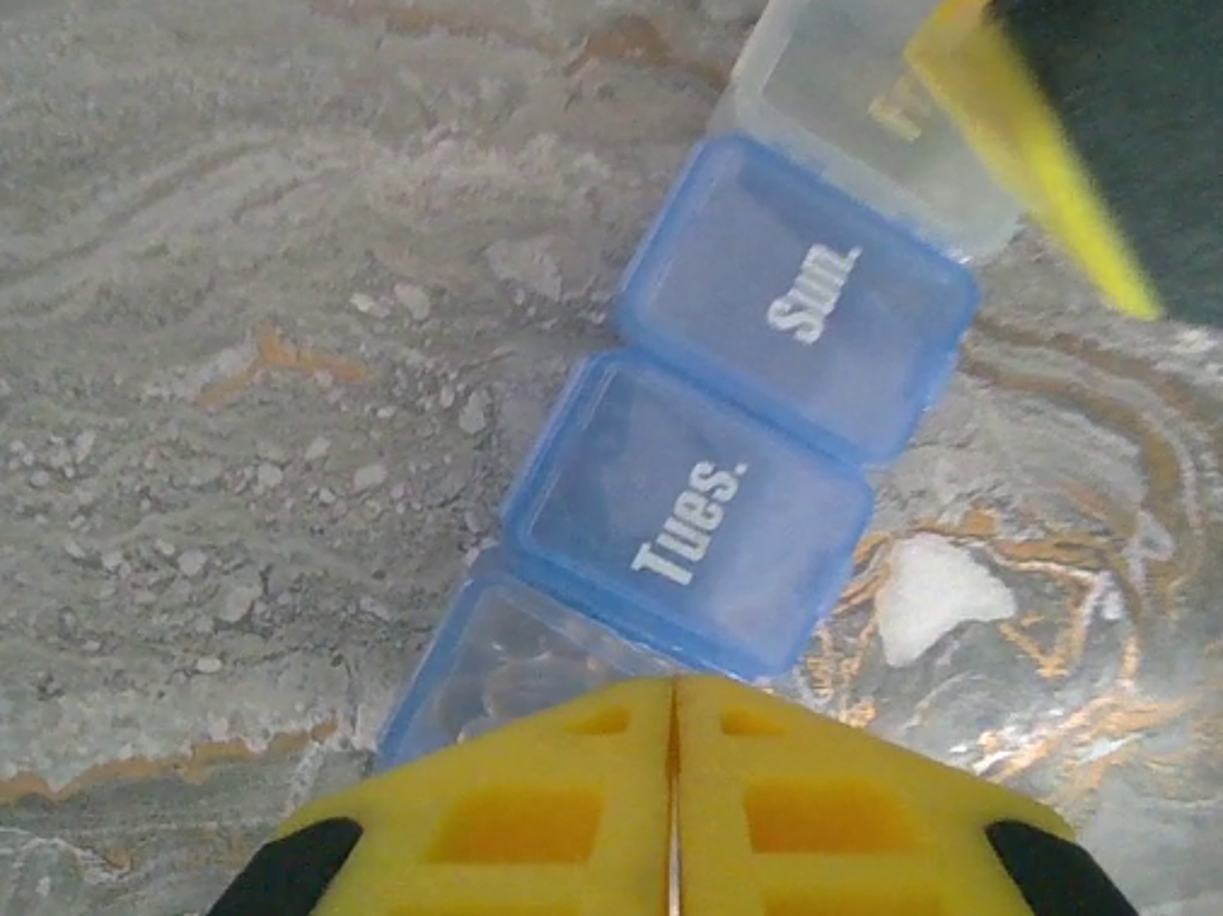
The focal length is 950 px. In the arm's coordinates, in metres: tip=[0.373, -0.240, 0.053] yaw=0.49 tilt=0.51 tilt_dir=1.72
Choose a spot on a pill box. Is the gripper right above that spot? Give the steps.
Pill box: pixel (511, 653)
Spot straight below the gripper: (644, 675)
Gap right in the image ≈ -0.015 m
Gap up in the image ≈ 0.001 m
Image right, in the arm's axes = (cos(yaw), sin(yaw)) = (cos(0.49), sin(0.49)) = (0.882, 0.471)
Image up, in the arm's axes = (-sin(yaw), cos(yaw)) = (-0.471, 0.882)
Move = gap right × image right + gap up × image up = -0.015 × (0.882, 0.471) + 0.001 × (-0.471, 0.882) = (-0.014, -0.006) m
New position = tip + move = (0.373, -0.240) + (-0.014, -0.006) = (0.359, -0.246) m
Distance to move = √((-0.014)² + (-0.006)²) = 0.015 m
Lined up (within 0.02 m)? 0.015 < 0.02, so yes
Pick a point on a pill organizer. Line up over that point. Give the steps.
Pill organizer: pixel (818, 315)
Spot straight below the gripper: (644, 675)
Gap right in the image ≈ 0.020 m
Gap up in the image ≈ 0.042 m
Image right, in the arm's axes = (cos(yaw), sin(yaw)) = (cos(0.49), sin(0.49)) = (0.882, 0.471)
Image up, in the arm's axes = (-sin(yaw), cos(yaw)) = (-0.471, 0.882)
Move = gap right × image right + gap up × image up = 0.020 × (0.882, 0.471) + 0.042 × (-0.471, 0.882) = (-0.002, 0.046) m
New position = tip + move = (0.373, -0.240) + (-0.002, 0.046) = (0.371, -0.194) m
Distance to move = √((-0.002)² + 0.046²) = 0.046 m
Lined up before the move (within 0.02 m)? 0.046 ≥ 0.02, so no
